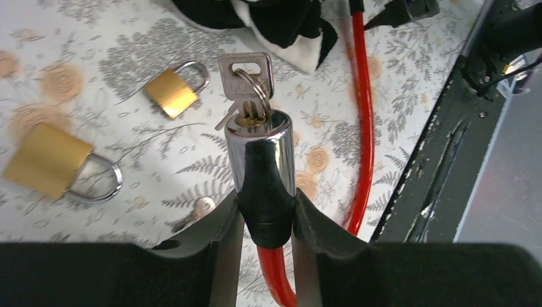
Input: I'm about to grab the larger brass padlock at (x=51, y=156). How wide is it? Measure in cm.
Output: 4.8 centimeters wide.
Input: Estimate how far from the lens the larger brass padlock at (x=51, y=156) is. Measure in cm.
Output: It's roughly 20.5 centimeters from the lens.
